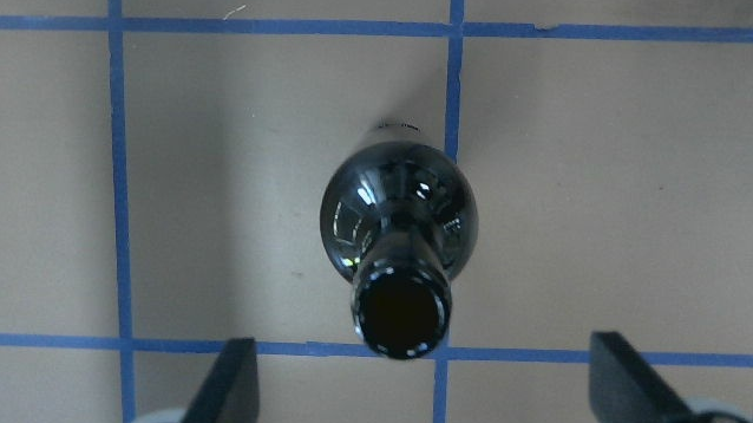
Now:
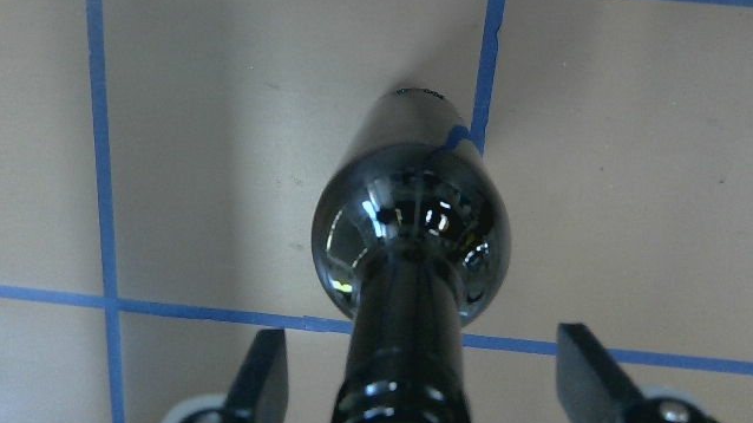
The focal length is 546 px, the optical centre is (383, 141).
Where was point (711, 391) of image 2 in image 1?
[681, 384]
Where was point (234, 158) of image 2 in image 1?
[239, 197]
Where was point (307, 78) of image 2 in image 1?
[301, 122]
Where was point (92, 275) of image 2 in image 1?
[108, 317]
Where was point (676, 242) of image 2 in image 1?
[630, 245]
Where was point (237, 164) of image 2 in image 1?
[242, 202]
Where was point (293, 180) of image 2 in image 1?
[292, 212]
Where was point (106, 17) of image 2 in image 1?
[127, 80]
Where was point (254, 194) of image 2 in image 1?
[257, 228]
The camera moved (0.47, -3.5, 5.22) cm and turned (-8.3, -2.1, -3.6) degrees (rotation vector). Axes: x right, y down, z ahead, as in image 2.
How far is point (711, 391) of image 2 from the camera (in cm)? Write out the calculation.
Same point in image 1: (681, 384)
Lens distortion: small
Without the rotation = (681, 384) rotated by (8.3, 2.1, 3.6) degrees = (677, 316)
Parallax in y = 316 - 391 = -75 px
Pixels from centre = 316 - 141 = 175 px
Depth = (focal length · move down - pixels from centre · move ahead) / parallax = (546 · (-3.5) - 175 · 5.22) / (-75) = (-1911 - 913.5) / (-75) = -2824.5 / (-75) = 37.7 cm
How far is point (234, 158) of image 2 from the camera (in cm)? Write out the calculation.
Same point in image 1: (239, 197)
Lens distortion: small
Without the rotation = (239, 197) rotated by (8.3, 2.1, 3.6) degrees = (260, 109)
Parallax in y = 109 - 158 = -49 px
Pixels from centre = 109 - 141 = -32 px
Depth = (focal length · move down - pixels from centre · move ahead) / parallax = (546 · (-3.5) - (-32) · 5.22) / (-49) = (-1911 - (-167.04)) / (-49) = -1743.96 / (-49) = 35.6 cm
